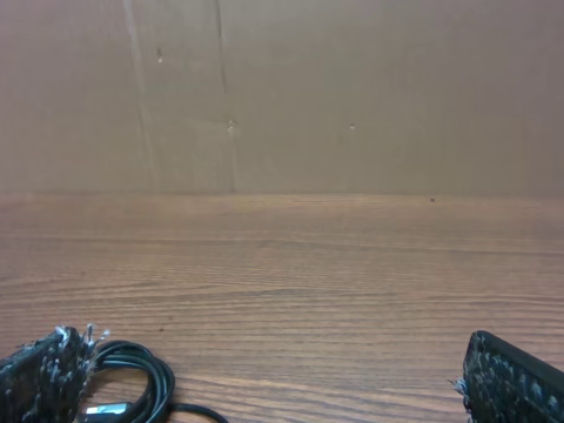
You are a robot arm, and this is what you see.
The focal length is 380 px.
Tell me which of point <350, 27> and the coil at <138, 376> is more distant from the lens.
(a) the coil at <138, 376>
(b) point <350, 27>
(b) point <350, 27>
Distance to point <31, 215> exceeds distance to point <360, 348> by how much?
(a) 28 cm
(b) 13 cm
(a) 28 cm
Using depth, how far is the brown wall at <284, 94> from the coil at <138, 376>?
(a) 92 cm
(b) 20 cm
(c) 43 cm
(c) 43 cm
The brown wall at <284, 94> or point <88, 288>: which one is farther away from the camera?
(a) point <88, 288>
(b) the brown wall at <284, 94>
(b) the brown wall at <284, 94>
